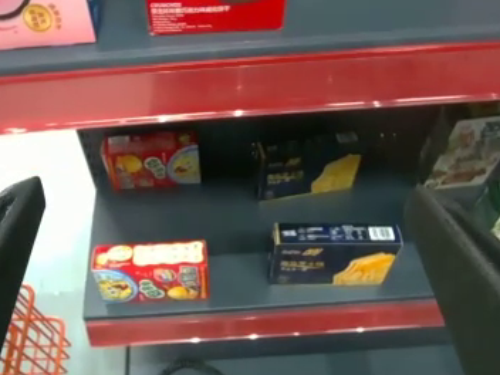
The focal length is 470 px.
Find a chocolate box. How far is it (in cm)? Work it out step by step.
Pixel: (340, 254)
Opposite edges: (272, 253), (395, 255)
Apparent size = sqrt((395 - 272)^2 + (255 - 253)^2) = 123 px
Real size: about 17.0 cm
Depth = focal length * real size / apparent size = 470 * 17.0 / 123 = 65.0 cm
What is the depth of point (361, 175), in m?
0.824
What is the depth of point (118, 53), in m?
0.331
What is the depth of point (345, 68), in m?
0.327
